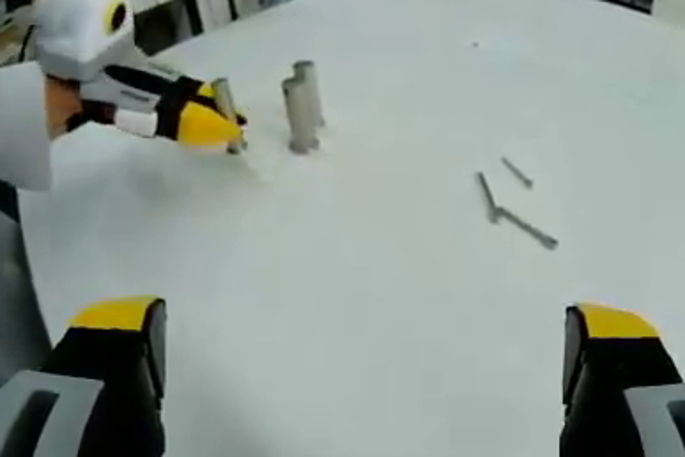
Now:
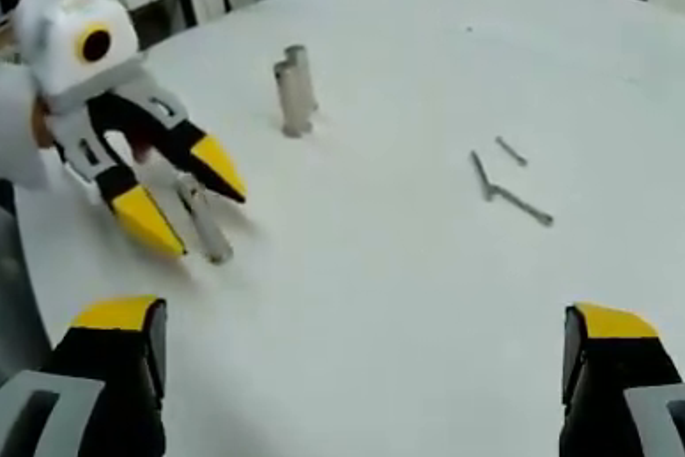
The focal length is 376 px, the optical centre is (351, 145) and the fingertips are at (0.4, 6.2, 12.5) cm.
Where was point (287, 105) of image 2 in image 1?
[294, 121]
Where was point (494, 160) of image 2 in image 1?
[500, 182]
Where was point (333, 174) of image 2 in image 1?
[339, 191]
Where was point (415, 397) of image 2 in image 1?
[416, 410]
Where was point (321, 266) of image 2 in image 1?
[325, 281]
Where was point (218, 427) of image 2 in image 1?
[218, 429]
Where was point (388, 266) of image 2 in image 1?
[392, 285]
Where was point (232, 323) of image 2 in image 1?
[233, 327]
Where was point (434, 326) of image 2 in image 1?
[437, 345]
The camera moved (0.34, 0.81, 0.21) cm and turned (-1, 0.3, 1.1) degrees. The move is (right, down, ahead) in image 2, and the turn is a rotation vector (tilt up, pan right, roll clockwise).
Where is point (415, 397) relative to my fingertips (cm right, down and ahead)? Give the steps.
In image 1: (416, 410)
Lens distortion: too large to triangulate
Depth by eye ≈ 14.4 cm
Right of the camera ≈ 2.9 cm
Down from the camera ≈ 11.7 cm
Offset = (right, down, depth) - fingertips = (2.9, 11.7, 14.4) - (0.4, 6.2, 12.5) = (2.5, 5.5, 1.9) cm
Is that point where the fingertips would close? no
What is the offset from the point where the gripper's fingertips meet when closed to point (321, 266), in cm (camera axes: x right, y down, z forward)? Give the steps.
In image 1: (325, 281)
Lens distortion: too large to triangulate
Depth by eye ≈ 21.3 cm
Right of the camera ≈ -1.8 cm
Down from the camera ≈ 7.2 cm
Offset = (right, down, depth) - fingertips = (-1.8, 7.2, 21.3) - (0.4, 6.2, 12.5) = (-2.2, 1.0, 8.8) cm
Is that point where the fingertips would close? no
